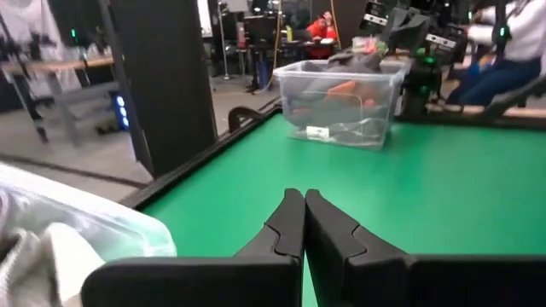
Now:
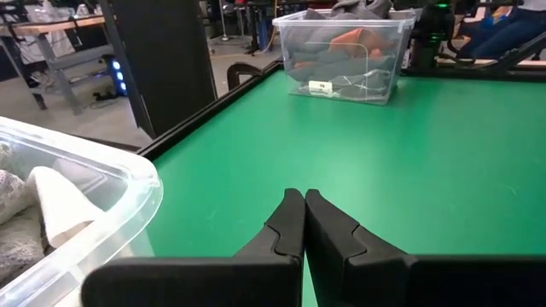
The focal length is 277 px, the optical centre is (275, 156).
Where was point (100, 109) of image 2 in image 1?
[101, 143]
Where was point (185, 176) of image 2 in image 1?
[185, 220]
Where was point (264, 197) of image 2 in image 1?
hidden
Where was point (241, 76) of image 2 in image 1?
[241, 119]
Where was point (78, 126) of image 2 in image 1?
[77, 160]
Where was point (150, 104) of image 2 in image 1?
[151, 140]
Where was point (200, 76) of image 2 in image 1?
[201, 114]
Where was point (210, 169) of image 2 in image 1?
[210, 214]
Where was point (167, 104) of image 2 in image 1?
[168, 140]
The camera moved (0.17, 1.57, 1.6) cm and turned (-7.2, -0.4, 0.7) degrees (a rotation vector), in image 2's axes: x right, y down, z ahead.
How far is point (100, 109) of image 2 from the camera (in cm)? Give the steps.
Same point in image 1: (101, 143)
Lens distortion: small
Corrected for the turn = (101, 143) rotated by (7.2, 0.4, -0.7) degrees = (101, 110)
Shift in x = 101 - 100 = 1 px, too small to triangulate
Estimated depth ≈ 262.2 cm
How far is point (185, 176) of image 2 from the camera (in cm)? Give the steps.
Same point in image 1: (185, 220)
Lens distortion: small
Corrected for the turn = (185, 220) rotated by (7.2, 0.4, -0.7) degrees = (190, 185)
Shift in y = 185 - 176 = 9 px, too small to triangulate
Estimated depth ≈ 37.3 cm
